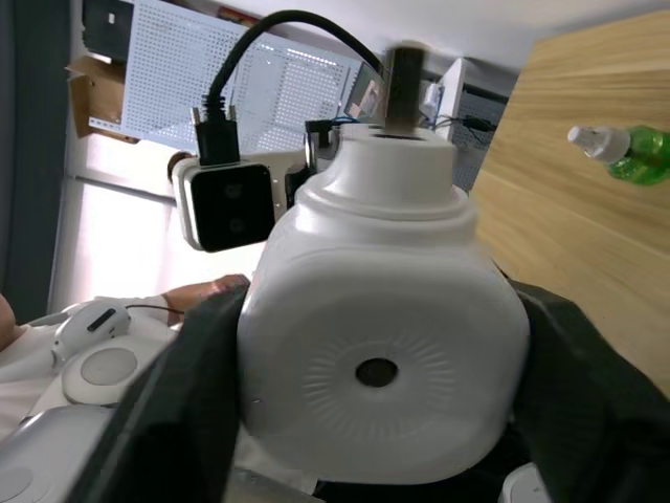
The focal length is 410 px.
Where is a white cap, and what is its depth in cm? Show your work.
Location: (603, 144)
Opposite edges: (598, 159), (599, 127)
Apparent size = √((599 − 598)² + (159 − 127)²) = 32 px
True size ≈ 2.6 cm
Depth = focal length × true size ÷ apparent size = 410 × 2.6 ÷ 32 = 33.3 cm
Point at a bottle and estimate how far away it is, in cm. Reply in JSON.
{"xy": [635, 152], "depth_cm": 32.9}
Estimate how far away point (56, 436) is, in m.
0.222
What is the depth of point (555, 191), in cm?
49.5
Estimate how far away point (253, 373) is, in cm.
7.6
